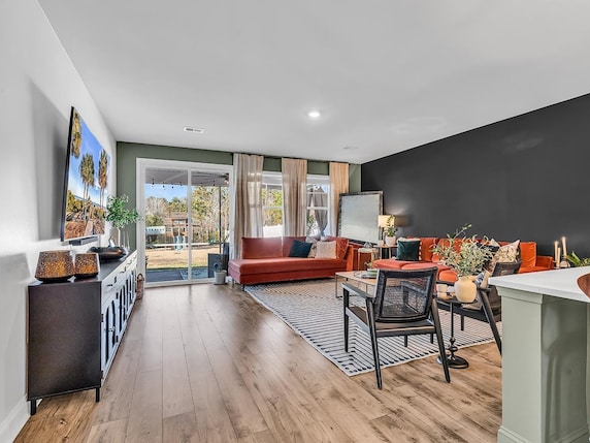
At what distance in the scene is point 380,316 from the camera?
2388mm

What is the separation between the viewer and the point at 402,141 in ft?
19.3

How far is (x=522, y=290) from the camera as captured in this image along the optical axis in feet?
5.05

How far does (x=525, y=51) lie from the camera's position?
9.03ft

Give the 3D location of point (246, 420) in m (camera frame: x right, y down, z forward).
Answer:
(-0.29, 1.18, 1.88)

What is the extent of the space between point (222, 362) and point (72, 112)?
2.29m

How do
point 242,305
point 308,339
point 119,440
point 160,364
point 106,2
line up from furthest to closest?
point 242,305 > point 308,339 > point 160,364 > point 106,2 > point 119,440

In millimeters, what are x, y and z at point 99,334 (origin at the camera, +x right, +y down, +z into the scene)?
(-1277, 734, 2047)

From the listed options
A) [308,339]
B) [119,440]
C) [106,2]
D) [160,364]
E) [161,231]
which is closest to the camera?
[119,440]

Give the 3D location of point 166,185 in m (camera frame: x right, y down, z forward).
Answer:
(-2.47, -0.69, 6.04)

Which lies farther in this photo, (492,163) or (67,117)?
(492,163)

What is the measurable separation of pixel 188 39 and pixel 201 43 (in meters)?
0.11

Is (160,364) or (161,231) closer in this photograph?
(160,364)

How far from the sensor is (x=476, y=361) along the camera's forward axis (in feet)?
8.77

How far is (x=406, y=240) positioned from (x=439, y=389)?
3841 mm

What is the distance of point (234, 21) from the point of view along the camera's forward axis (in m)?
2.31

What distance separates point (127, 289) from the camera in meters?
3.54

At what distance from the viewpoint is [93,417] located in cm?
190

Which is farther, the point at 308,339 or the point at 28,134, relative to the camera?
the point at 308,339

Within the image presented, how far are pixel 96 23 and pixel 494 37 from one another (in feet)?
9.99

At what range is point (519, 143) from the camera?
14.7 feet

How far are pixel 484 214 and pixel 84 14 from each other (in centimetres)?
543

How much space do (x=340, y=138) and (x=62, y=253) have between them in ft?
14.9
